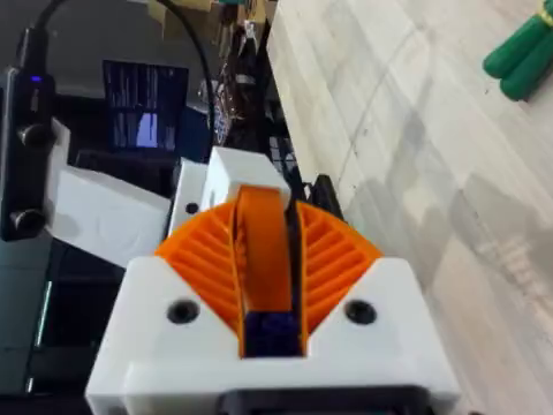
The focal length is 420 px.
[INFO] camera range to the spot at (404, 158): 13.9 in
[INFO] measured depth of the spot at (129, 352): 4.1 in
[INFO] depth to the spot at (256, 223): 6.6 in
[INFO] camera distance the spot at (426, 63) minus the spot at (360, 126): -3.9 in
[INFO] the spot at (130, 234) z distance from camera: 11.0 in
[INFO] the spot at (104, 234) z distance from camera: 11.3 in
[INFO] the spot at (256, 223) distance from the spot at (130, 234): 5.7 in
